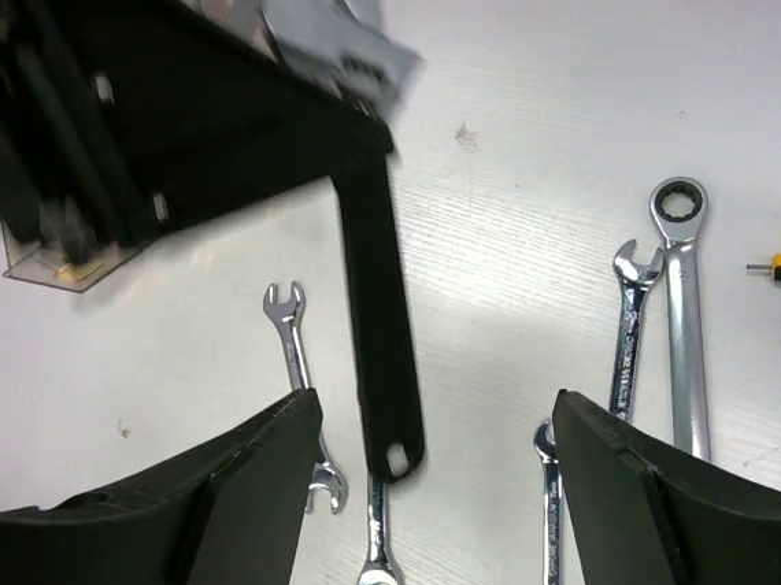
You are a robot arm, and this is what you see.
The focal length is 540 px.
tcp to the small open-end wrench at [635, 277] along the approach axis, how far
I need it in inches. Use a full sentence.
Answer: Along where the gripper points, the separation between its tips and the small open-end wrench at [635, 277] is 6.0 inches.
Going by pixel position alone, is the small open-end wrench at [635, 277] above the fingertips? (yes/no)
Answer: Yes.
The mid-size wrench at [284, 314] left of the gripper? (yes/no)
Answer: Yes
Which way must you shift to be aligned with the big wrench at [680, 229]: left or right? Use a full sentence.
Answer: In the photo, the big wrench at [680, 229] is found to the right of the gripper.
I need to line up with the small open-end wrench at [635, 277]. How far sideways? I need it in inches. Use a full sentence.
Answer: The arm's lateral step to align the jaws with the small open-end wrench at [635, 277] is 4.7 inches to the right.
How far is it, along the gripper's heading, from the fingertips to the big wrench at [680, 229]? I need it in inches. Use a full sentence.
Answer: Measured along the approach axis, the fingertips are short of the big wrench at [680, 229] by 6.6 inches.
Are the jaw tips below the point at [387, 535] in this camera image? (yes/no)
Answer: No.
